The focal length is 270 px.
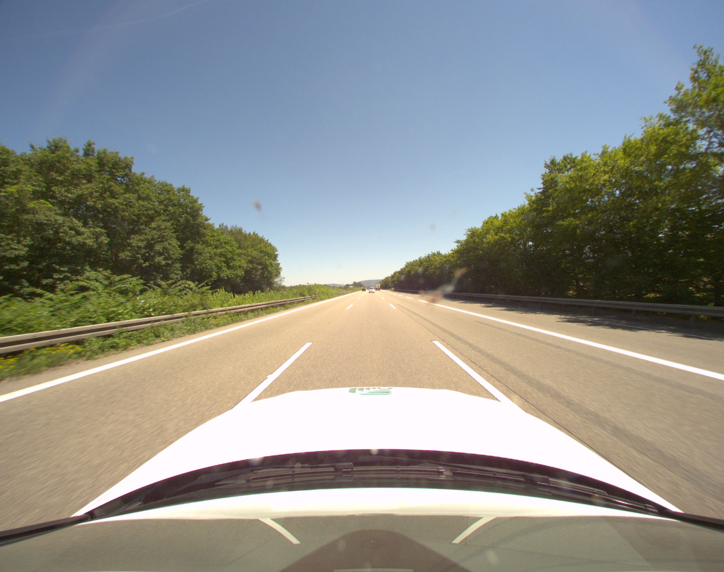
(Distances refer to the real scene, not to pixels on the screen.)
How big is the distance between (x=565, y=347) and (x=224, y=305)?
1350cm

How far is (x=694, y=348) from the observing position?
6.12 m

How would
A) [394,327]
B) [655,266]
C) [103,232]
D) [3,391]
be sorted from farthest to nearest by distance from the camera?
1. [103,232]
2. [655,266]
3. [394,327]
4. [3,391]

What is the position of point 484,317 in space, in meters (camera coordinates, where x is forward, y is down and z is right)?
(13.01, 1.55, 5.64)

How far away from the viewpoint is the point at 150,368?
531cm

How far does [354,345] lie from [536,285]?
804 inches

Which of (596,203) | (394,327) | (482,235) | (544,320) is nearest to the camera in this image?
(394,327)

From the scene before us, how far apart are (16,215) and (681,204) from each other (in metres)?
49.9

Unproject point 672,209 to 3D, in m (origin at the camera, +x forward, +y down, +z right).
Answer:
(11.29, -3.09, 12.73)

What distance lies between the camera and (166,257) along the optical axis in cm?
3815

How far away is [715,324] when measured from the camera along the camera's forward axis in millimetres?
9777

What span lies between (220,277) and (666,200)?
185 ft

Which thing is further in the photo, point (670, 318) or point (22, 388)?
point (670, 318)

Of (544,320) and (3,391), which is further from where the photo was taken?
(544,320)

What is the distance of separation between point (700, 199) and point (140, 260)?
49194 mm

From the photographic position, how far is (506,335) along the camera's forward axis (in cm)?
820

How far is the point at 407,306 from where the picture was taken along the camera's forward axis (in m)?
20.6

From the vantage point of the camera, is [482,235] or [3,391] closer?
[3,391]

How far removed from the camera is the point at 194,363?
5.57 meters

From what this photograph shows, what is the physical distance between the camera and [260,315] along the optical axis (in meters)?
15.6

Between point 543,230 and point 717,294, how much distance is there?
11.8 metres

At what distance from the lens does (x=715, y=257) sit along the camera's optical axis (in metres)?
10.0

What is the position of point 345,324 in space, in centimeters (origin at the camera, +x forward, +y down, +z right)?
(1138, 164, -91)
